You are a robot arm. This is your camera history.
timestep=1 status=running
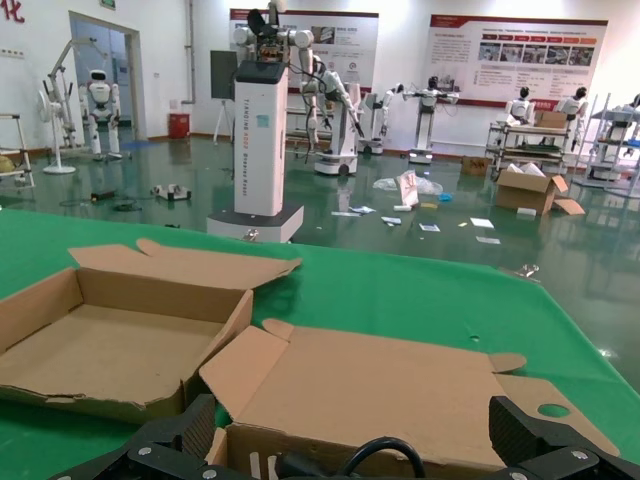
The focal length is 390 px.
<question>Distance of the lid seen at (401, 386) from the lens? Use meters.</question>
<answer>0.38</answer>
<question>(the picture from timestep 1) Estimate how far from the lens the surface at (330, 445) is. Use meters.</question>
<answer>0.28</answer>
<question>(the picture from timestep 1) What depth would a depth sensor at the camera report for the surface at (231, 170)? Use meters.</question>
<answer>5.41</answer>
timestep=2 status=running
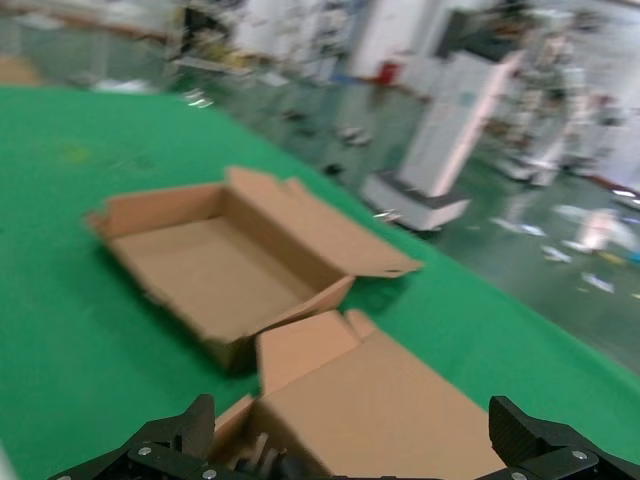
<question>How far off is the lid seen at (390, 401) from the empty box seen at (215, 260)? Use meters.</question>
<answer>0.28</answer>
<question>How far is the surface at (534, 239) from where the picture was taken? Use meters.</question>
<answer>3.45</answer>
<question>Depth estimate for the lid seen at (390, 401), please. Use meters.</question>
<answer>0.38</answer>
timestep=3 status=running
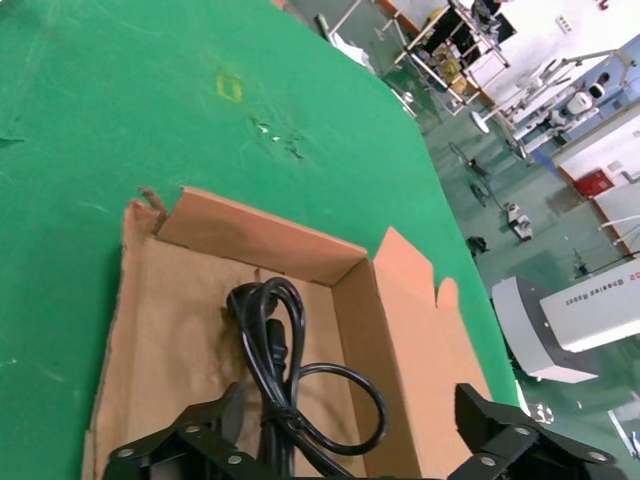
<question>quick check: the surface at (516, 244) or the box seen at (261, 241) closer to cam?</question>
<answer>box seen at (261, 241)</answer>
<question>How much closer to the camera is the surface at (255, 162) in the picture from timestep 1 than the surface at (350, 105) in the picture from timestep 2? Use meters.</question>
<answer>2.92</answer>
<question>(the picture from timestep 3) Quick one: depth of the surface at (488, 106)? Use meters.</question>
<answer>5.31</answer>
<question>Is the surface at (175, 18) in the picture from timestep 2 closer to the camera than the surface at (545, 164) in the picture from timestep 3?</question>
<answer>Yes</answer>
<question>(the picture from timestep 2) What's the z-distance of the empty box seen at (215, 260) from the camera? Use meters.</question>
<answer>0.51</answer>
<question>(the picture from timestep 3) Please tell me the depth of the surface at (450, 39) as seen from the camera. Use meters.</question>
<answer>4.08</answer>
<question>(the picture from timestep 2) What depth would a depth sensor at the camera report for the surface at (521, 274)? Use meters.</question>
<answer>2.77</answer>
